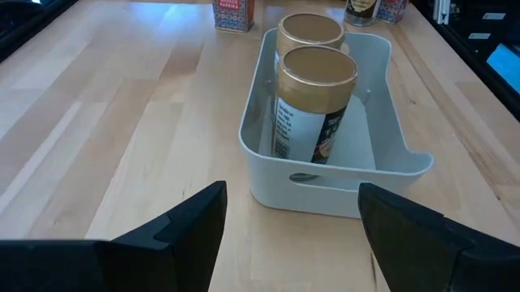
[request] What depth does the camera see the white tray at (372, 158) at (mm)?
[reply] 279 mm
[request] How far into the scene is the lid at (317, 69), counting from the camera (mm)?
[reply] 189 mm
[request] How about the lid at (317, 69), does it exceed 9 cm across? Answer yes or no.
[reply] no
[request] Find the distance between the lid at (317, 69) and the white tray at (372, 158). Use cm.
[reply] 13.7 cm
